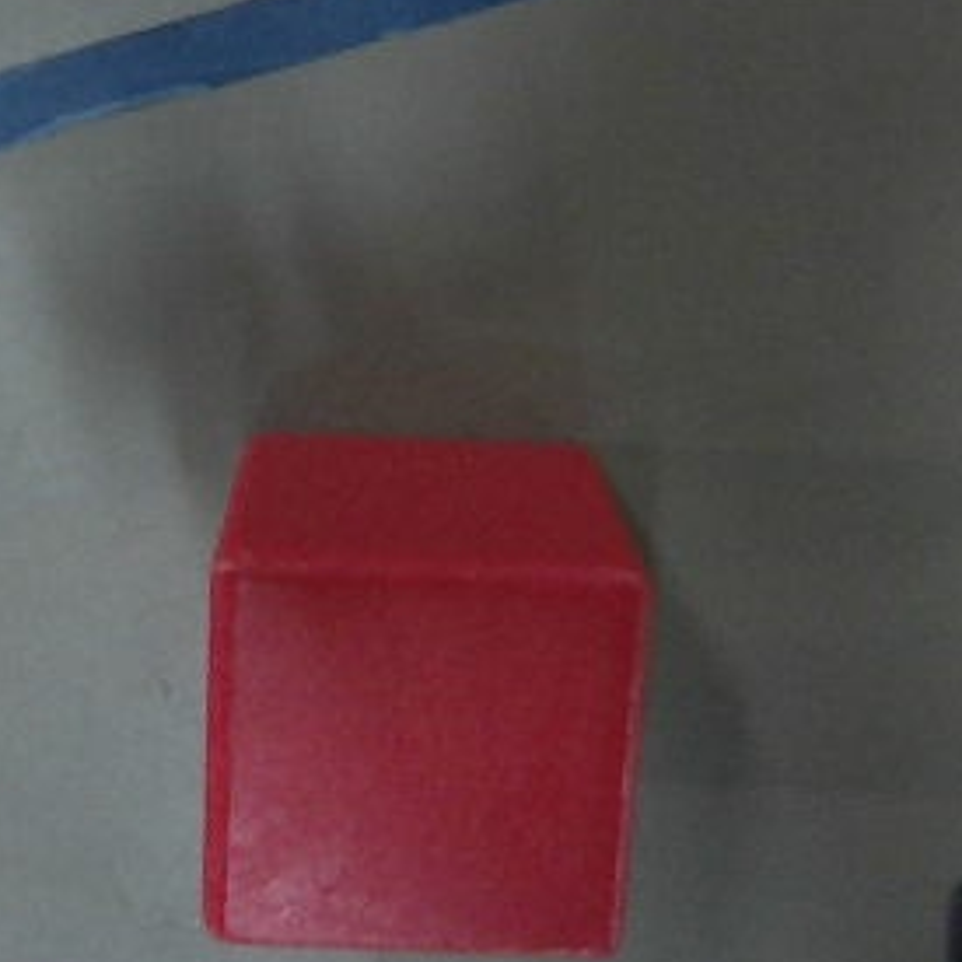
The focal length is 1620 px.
the red block real width (centimetres): 4.9
the red block z-depth (centimetres): 18.4
